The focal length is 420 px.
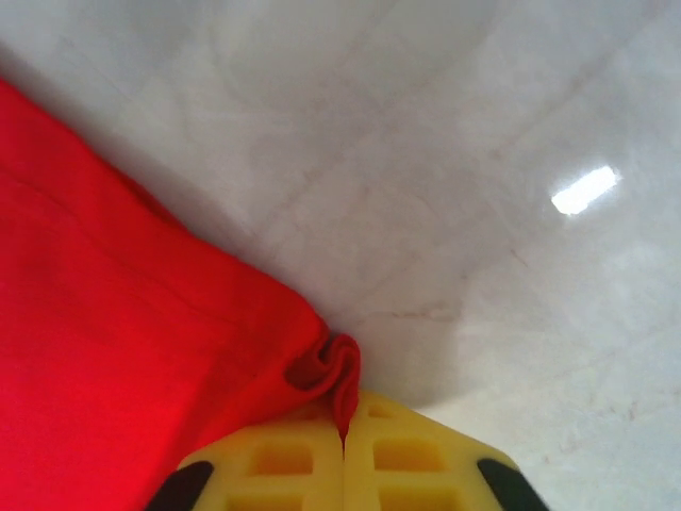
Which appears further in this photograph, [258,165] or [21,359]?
[21,359]

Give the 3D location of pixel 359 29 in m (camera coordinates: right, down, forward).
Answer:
(0.003, -0.032, 0.058)

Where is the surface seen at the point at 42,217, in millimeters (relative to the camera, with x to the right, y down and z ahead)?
(-53, -7, 74)

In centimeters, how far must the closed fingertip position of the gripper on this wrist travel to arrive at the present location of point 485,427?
3.3

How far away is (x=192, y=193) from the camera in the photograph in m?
0.073

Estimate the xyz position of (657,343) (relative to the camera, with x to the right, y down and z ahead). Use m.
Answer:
(0.062, 0.017, 0.079)

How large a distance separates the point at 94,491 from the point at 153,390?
0.153ft

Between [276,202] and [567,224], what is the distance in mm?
49

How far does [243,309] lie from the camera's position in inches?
3.05

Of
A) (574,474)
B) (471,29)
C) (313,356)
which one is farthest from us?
(574,474)

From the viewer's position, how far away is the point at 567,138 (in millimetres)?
63

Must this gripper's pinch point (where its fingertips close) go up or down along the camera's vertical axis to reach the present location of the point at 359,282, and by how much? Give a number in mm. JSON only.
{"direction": "up", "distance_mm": 30}

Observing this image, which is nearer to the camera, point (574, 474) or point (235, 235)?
point (235, 235)

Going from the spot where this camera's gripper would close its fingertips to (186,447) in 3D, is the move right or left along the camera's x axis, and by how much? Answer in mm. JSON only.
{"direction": "left", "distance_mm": 36}

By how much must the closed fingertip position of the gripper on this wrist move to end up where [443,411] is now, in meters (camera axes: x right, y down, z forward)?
(0.023, -0.001, 0.000)

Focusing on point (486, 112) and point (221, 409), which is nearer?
point (486, 112)

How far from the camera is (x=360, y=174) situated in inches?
2.70

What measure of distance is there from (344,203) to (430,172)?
0.049 ft

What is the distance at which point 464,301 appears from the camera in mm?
79

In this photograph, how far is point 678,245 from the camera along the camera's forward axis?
0.228 feet

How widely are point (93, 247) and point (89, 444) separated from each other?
0.058m

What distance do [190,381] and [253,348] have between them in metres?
0.018

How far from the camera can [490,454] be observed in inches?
2.51

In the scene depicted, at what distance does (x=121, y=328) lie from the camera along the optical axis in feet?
0.275

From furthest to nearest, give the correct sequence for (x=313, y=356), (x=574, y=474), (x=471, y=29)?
(x=574, y=474)
(x=313, y=356)
(x=471, y=29)

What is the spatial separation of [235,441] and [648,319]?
0.255ft

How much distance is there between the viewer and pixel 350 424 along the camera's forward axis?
7.4 cm
